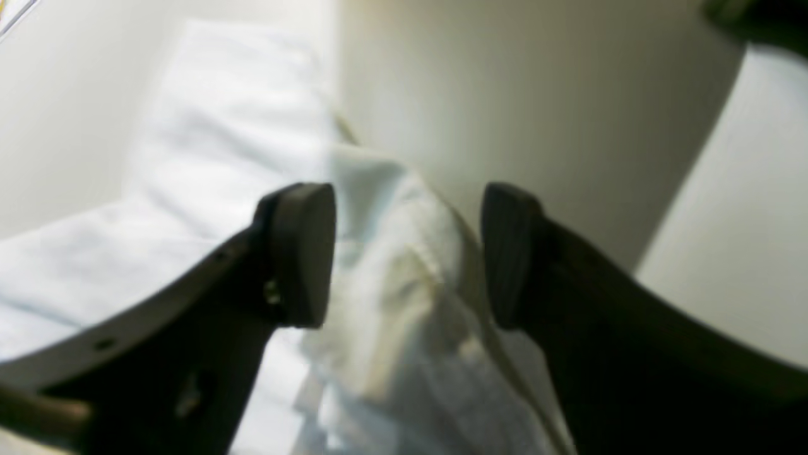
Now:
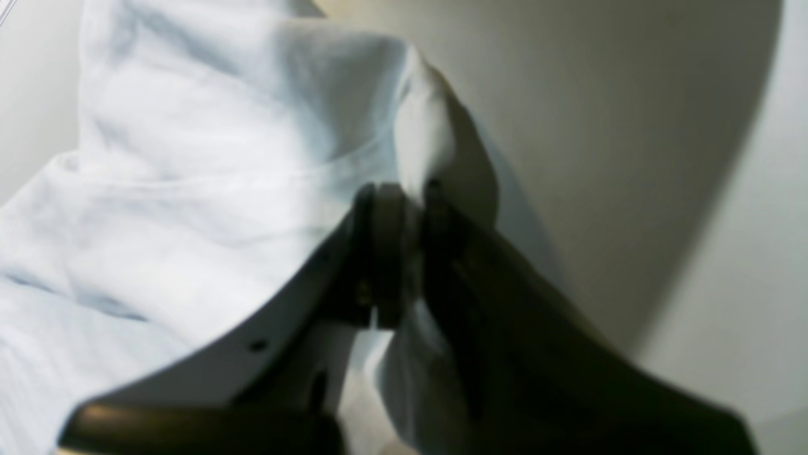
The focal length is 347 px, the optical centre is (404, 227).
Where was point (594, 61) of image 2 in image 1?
[546, 205]
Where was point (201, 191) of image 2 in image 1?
hidden
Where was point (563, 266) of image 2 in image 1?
[518, 345]
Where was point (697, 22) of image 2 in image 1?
[611, 191]
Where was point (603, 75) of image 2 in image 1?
[551, 215]
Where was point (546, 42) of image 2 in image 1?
[515, 185]
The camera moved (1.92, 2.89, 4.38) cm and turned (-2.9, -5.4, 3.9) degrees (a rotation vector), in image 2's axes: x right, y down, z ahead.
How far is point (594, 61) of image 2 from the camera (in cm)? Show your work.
Same point in image 1: (546, 205)
Lens distortion: small
Without the rotation = (546, 205) rotated by (2.9, 5.4, -3.9) degrees = (584, 175)
Disparity in y = 175 - 61 = 114 px
Pixels from centre = 175 - 227 = -52 px
Depth = (focal length * move down - pixels from centre * move ahead) / disparity = (347 * 2.89 - (-52) * 4.38) / 114 = (1002.83 - (-227.76)) / 114 = 1230.59 / 114 = 10.8 cm
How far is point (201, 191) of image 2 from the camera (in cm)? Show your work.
Same point in image 1: hidden, so can't triangulate
Estimated depth ≈ 15.6 cm
